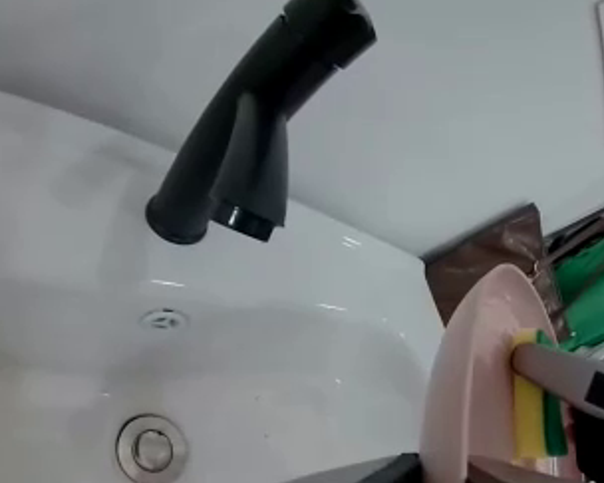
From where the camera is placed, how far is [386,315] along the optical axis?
0.349 m

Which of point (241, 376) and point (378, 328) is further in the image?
point (378, 328)

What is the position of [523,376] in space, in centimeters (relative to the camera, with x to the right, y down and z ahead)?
(13.6, 8.4, 14.0)

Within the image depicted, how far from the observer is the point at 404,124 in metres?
0.298

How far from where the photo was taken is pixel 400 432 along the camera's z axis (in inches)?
13.32

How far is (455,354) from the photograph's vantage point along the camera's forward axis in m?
0.090

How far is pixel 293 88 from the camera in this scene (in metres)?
0.156

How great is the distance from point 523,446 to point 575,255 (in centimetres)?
53.0

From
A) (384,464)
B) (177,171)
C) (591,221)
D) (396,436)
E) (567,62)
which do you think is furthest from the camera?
(591,221)

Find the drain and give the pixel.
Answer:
[150, 446]

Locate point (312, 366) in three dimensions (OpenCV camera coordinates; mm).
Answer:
(6, 141, 331)

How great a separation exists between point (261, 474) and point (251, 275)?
0.658 ft

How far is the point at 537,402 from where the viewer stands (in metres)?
0.127

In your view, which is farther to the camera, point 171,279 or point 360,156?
point 360,156

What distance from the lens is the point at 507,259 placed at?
0.422 m

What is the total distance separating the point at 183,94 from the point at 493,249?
1.511 ft

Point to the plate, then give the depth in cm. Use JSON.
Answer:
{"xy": [459, 402], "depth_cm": 7.7}

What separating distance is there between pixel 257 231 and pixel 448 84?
0.849 ft

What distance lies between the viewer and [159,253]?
22.6cm
